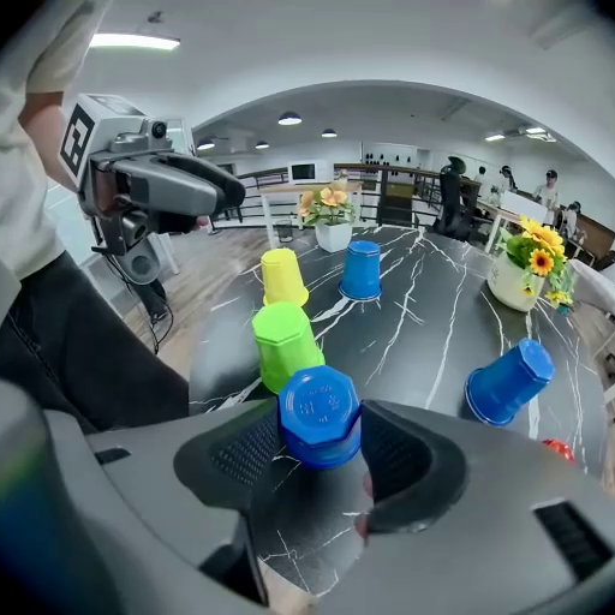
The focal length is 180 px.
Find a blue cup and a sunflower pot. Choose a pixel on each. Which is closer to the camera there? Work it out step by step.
Blue cup: at (358, 285), depth ~ 27.5 cm
Sunflower pot: at (334, 238), depth ~ 39.9 cm
Comparison: 27.5 < 39.9
Answer: blue cup
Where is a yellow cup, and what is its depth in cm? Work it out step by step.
Pixel: (281, 274)
Opposite edges: (263, 279), (300, 276)
Size in pixels = sqrt((300 - 263)**2 + (279 - 276)**2) = 37 px
Physical size ~ 5.4 cm
Distance from the camera = focal length * physical size / size in pixels = 180 * 5.4 / 37 = 26.3 cm
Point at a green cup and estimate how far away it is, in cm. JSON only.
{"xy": [286, 345], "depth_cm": 13.8}
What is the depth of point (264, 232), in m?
2.865
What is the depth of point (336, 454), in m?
0.106
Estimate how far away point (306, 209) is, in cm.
36.7
